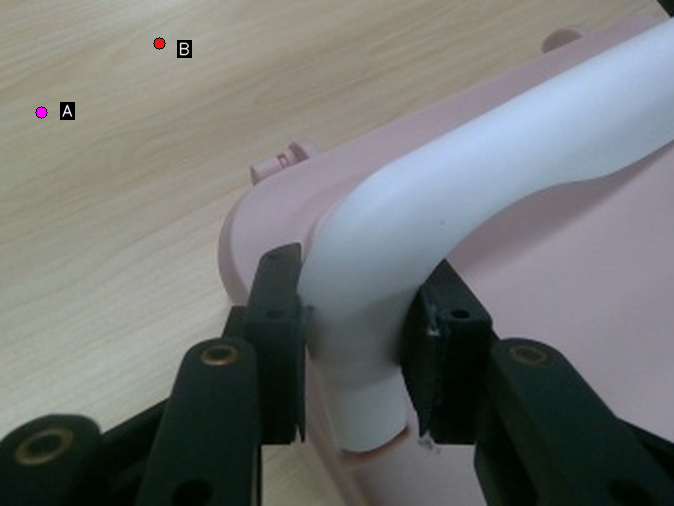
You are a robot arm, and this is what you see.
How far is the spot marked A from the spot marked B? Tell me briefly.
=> roughly 8.9 cm
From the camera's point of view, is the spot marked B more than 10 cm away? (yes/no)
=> Yes
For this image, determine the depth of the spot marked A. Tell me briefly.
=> Depth: 26.9 cm.
